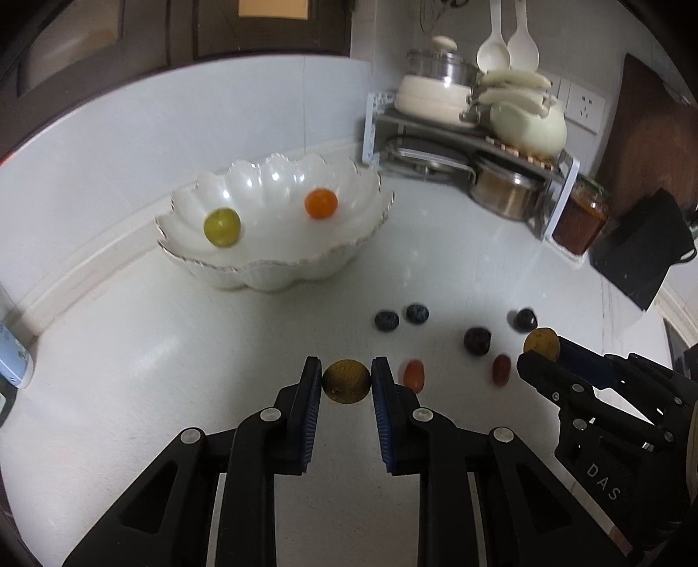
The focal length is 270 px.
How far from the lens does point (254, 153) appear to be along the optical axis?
0.389m

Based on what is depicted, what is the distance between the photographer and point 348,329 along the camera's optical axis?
0.247 m

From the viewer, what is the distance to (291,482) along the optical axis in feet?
0.500

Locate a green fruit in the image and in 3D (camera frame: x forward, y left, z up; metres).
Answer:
(221,227), at (0.285, 0.146, 0.081)

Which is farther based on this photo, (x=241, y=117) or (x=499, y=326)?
(x=241, y=117)

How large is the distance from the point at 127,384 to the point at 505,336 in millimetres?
387

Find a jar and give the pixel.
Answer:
(580, 223)

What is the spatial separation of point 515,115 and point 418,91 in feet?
0.583

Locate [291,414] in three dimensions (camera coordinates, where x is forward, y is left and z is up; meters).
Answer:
(0.081, 0.018, -0.039)

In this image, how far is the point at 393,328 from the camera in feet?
0.794

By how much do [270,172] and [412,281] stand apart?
0.280 m

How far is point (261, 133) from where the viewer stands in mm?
374

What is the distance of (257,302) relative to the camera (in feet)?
0.864

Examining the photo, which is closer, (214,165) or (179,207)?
(179,207)

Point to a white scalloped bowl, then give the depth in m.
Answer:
[279, 271], 0.210 m

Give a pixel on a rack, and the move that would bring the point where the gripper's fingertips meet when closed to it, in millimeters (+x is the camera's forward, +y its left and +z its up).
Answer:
[476, 144], offset (230, -220, 290)

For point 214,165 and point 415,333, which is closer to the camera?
point 415,333

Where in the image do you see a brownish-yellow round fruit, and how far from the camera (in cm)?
(347, 383), 11.3 cm

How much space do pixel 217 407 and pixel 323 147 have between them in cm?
49.5

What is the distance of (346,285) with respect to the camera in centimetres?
28.6

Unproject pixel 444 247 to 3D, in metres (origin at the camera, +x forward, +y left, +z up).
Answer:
(0.344, -0.135, 0.065)

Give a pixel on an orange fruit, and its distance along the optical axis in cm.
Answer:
(321, 203), 34.1 cm

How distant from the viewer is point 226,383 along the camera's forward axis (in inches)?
7.94
